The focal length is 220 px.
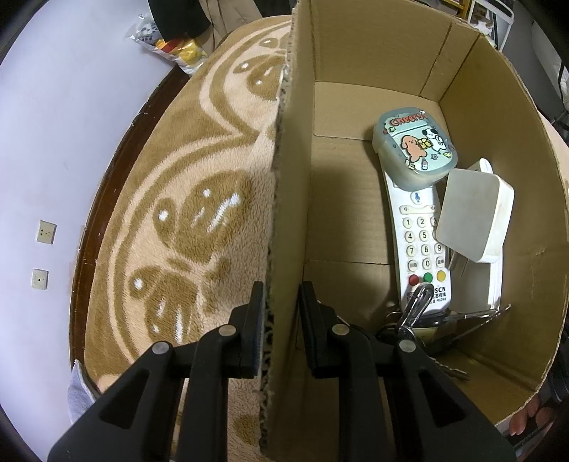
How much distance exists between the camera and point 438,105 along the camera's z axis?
15.3 centimetres

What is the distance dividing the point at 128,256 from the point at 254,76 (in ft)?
0.85

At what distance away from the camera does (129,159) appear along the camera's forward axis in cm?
80.2

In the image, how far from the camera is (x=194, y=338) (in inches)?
6.42

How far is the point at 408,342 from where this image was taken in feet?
0.21

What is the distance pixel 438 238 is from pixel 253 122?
0.20 metres

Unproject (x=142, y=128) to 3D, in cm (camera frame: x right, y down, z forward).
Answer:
(-66.1, -49.4, 80.1)

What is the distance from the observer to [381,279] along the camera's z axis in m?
0.14

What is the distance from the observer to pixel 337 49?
0.427ft

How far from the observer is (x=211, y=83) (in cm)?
23.6

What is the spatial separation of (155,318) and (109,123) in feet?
3.09

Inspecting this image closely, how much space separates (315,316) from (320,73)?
0.20 m

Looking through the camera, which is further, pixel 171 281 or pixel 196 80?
pixel 196 80

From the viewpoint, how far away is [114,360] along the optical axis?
0.573ft

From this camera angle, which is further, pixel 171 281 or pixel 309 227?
pixel 171 281

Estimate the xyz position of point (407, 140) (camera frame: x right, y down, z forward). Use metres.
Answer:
(0.079, -0.057, 0.113)

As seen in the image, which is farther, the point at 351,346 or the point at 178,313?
the point at 178,313
